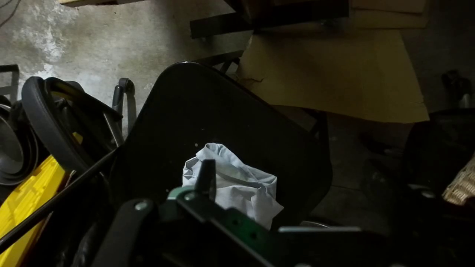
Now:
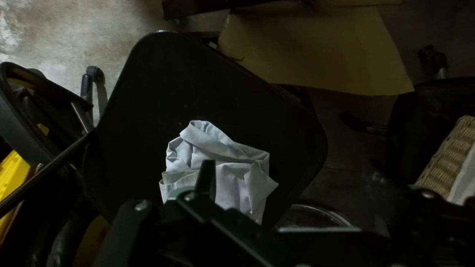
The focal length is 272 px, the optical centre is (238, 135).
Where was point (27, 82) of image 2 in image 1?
[67, 94]
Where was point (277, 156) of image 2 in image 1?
[284, 180]
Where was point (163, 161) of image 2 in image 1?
[180, 178]
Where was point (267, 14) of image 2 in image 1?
[289, 35]
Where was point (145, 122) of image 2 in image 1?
[166, 141]
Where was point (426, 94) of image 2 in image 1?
[443, 123]
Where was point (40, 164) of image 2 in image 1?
[73, 170]
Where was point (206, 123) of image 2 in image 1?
[220, 146]
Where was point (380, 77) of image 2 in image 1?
[396, 104]
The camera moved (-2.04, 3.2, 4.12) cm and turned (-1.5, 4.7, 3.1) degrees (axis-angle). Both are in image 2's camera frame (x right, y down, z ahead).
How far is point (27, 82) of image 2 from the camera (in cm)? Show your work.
Match in image 1: (67, 94)
Lens distortion: small
Without the rotation = (67, 94) rotated by (1.5, -4.7, -3.1) degrees = (31, 95)
Parallax in y = 95 − 82 = 13 px
Pixels from centre = 95 − 135 = -40 px
Depth = (focal length × move down − pixels from centre × move ahead) ÷ parallax = (272 × 3.2 − (-40) × 4.12) ÷ 13 = (870.4 − (-164.8)) ÷ 13 = 1035.2 ÷ 13 = 79.6 cm
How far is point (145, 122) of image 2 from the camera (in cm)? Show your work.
Match in image 1: (166, 141)
Lens distortion: small
Without the rotation = (166, 141) rotated by (1.5, -4.7, -3.1) degrees = (142, 139)
Parallax in y = 139 − 122 = 17 px
Pixels from centre = 139 − 135 = 4 px
Depth = (focal length × move down − pixels from centre × move ahead) ÷ parallax = (272 × 3.2 − 4 × 4.12) ÷ 17 = (870.4 − 16.48) ÷ 17 = 853.92 ÷ 17 = 50.2 cm
